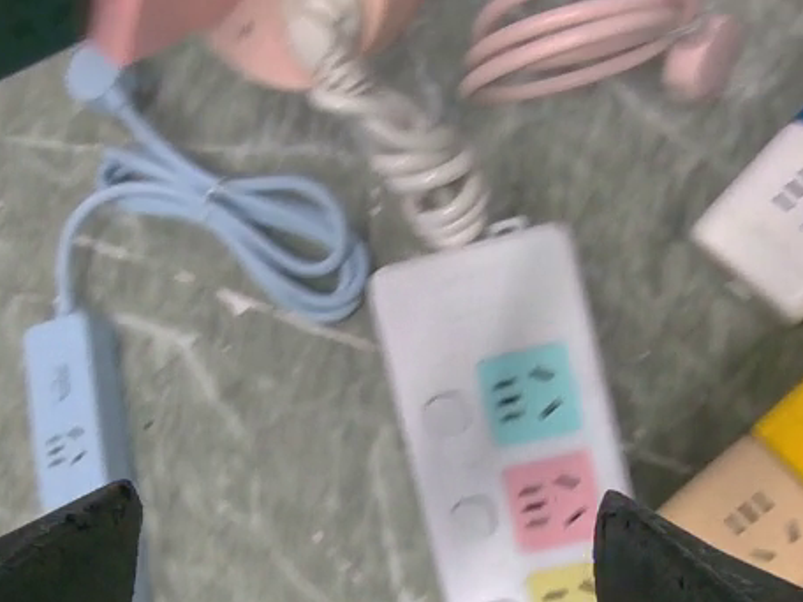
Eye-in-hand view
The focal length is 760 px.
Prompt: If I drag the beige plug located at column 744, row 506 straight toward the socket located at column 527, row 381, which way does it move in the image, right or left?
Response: left

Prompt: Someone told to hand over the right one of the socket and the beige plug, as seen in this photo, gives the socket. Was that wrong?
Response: yes

